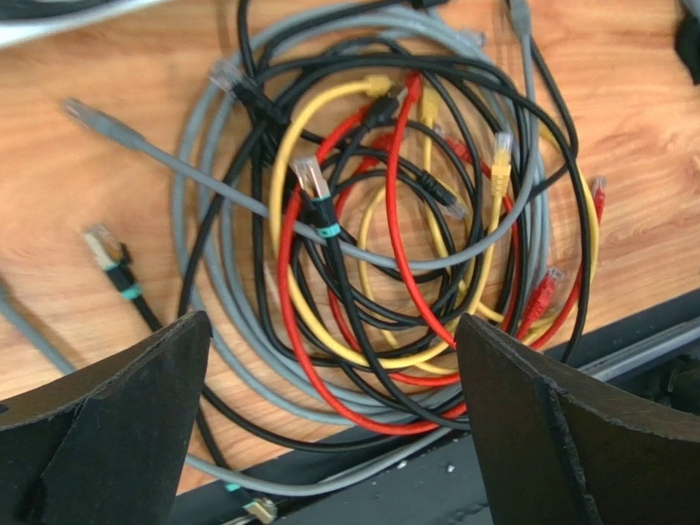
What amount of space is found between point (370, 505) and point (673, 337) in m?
0.35

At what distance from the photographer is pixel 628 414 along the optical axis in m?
0.07

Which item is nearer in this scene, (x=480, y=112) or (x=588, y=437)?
(x=588, y=437)

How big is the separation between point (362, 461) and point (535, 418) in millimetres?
273

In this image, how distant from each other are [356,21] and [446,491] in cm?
34.0

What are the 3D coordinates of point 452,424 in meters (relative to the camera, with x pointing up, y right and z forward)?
(-0.107, 0.068, 0.314)

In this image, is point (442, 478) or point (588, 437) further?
point (442, 478)

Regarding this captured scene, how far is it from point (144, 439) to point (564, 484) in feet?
0.27

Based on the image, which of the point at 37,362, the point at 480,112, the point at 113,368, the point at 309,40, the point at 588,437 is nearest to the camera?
the point at 588,437

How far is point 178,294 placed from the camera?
0.910ft

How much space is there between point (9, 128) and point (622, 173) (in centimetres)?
47.5

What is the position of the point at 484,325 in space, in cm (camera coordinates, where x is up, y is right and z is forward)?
(-1.7, 3.6, 12.9)

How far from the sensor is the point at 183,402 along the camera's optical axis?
0.12m

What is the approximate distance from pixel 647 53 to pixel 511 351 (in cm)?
47.9

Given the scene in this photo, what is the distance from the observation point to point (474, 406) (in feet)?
0.43

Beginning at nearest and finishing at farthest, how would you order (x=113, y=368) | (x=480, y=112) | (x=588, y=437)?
(x=588, y=437)
(x=113, y=368)
(x=480, y=112)

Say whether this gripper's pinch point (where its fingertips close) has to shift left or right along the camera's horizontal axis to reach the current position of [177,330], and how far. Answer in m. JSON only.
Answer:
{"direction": "left", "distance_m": 0.039}

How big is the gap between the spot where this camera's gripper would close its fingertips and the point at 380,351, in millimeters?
155

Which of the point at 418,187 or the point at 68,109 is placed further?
the point at 418,187

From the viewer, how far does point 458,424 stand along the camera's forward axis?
1.041 feet

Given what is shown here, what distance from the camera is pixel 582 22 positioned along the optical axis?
41.9 centimetres

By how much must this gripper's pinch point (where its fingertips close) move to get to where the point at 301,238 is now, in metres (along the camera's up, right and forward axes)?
(0.034, -0.022, 0.120)

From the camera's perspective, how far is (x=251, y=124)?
0.898 ft

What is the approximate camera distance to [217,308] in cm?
28.7

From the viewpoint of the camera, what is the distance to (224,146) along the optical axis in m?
0.29

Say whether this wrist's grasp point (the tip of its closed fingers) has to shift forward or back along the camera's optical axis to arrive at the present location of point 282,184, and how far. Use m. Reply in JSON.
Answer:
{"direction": "forward", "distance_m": 0.105}

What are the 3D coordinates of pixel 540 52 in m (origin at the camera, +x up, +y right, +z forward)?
(0.170, 0.154, 0.388)
